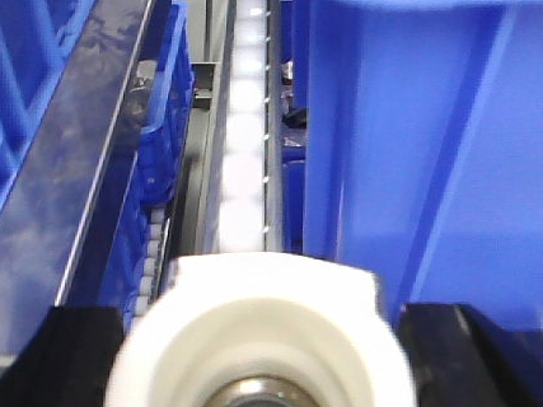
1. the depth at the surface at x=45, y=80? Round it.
14 in or so.
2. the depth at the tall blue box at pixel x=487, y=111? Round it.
7 in or so.
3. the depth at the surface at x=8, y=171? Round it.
12 in or so.
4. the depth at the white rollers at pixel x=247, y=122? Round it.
14 in or so.
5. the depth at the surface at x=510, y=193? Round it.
8 in or so.
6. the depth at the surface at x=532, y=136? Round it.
8 in or so.
